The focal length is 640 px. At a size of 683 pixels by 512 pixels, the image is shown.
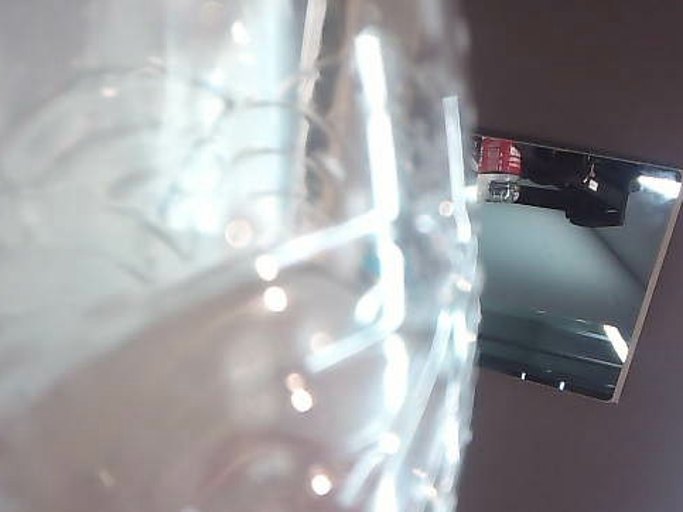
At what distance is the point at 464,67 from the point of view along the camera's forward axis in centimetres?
53.8

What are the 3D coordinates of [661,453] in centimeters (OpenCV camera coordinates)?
(26.5, 16.4, 55.0)

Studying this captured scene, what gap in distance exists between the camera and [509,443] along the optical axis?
59.1 cm

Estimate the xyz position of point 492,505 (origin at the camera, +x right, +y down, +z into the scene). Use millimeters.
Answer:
(141, 233, 609)

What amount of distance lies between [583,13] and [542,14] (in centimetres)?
3.0

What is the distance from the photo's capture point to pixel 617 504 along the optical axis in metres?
0.570

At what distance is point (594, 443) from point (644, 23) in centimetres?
34.2

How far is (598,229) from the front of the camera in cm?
52.7

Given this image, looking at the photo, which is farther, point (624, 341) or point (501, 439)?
point (501, 439)

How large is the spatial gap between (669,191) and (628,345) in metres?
0.128

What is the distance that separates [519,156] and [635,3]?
0.445 feet

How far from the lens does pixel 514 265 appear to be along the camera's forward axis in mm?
555

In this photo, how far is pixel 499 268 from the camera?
559 millimetres

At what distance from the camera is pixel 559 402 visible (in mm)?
569

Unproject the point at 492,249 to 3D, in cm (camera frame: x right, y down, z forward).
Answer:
(12.9, -0.5, 55.8)

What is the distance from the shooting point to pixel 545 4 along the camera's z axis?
51.1 cm

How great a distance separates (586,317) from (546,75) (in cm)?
19.9

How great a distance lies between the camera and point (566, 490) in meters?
0.583

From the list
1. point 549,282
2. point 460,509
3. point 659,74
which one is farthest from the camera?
point 460,509

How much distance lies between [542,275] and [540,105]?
0.456 ft

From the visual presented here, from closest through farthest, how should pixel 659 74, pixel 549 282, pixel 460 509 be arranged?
pixel 659 74 → pixel 549 282 → pixel 460 509

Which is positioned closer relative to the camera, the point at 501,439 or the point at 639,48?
the point at 639,48
